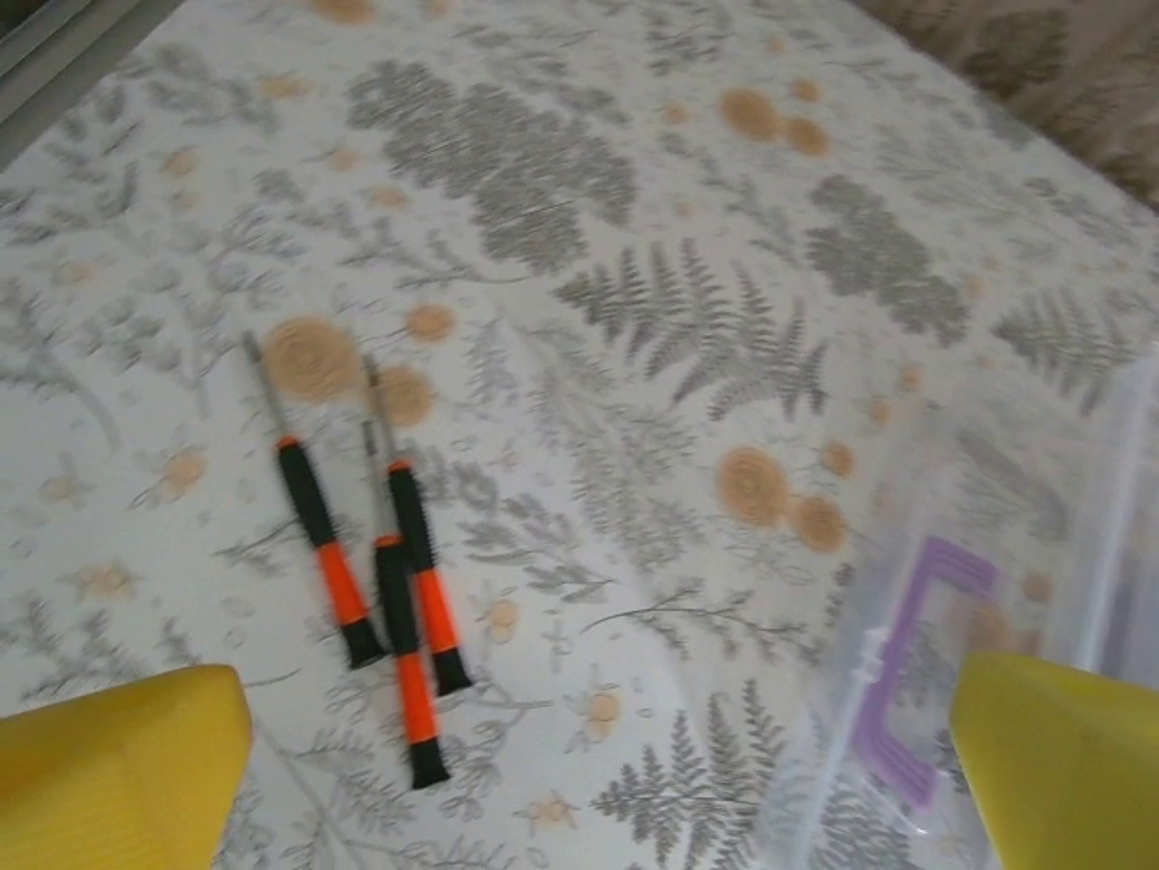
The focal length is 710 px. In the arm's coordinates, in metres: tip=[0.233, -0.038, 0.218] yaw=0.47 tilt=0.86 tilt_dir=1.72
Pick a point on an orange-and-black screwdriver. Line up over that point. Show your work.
Orange-and-black screwdriver: pixel (428, 769)
Going straight down, the gripper lands at: (420, 694)
Offset right in the image ≈ 0.004 m
Offset up in the image ≈ -0.027 m
Image right, in the arm's axes = (cos(yaw), sin(yaw)) = (cos(0.47), sin(0.47)) = (0.892, 0.453)
Image up, in the arm's axes = (-sin(yaw), cos(yaw)) = (-0.453, 0.892)
Move = offset right × image right + offset up × image up = 0.004 × (0.892, 0.453) + (-0.027) × (-0.453, 0.892) = (0.016, -0.022) m
New position = tip + move = (0.233, -0.038) + (0.016, -0.022) = (0.249, -0.060) m
Distance to move = √(0.016² + (-0.022)²) = 0.027 m
Lined up before moving (within 0.02 m)? 0.027 ≥ 0.02, so no
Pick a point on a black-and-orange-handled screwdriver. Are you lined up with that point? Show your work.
Black-and-orange-handled screwdriver: pixel (308, 499)
Going straight down, the gripper lands at: (420, 694)
Offset right in the image ≈ -0.047 m
Offset up in the image ≈ 0.072 m
Image right, in the arm's axes = (cos(yaw), sin(yaw)) = (cos(0.47), sin(0.47)) = (0.892, 0.453)
Image up, in the arm's axes = (-sin(yaw), cos(yaw)) = (-0.453, 0.892)
Move = offset right × image right + offset up × image up = -0.047 × (0.892, 0.453) + 0.072 × (-0.453, 0.892) = (-0.075, 0.043) m
New position = tip + move = (0.233, -0.038) + (-0.075, 0.043) = (0.158, 0.005) m
Distance to move = √((-0.075)² + 0.043²) = 0.086 m
Lined up (within 0.02 m)? 0.086 ≥ 0.02, so no
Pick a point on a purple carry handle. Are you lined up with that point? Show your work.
Purple carry handle: pixel (908, 774)
Going straight down, the gripper lands at: (420, 694)
Offset right in the image ≈ 0.230 m
Offset up in the image ≈ -0.039 m
Image right, in the arm's axes = (cos(yaw), sin(yaw)) = (cos(0.47), sin(0.47)) = (0.892, 0.453)
Image up, in the arm's axes = (-sin(yaw), cos(yaw)) = (-0.453, 0.892)
Move = offset right × image right + offset up × image up = 0.230 × (0.892, 0.453) + (-0.039) × (-0.453, 0.892) = (0.223, 0.069) m
New position = tip + move = (0.233, -0.038) + (0.223, 0.069) = (0.456, 0.031) m
Distance to move = √(0.223² + 0.069²) = 0.233 m
Lined up (within 0.02 m)? 0.233 ≥ 0.02, so no
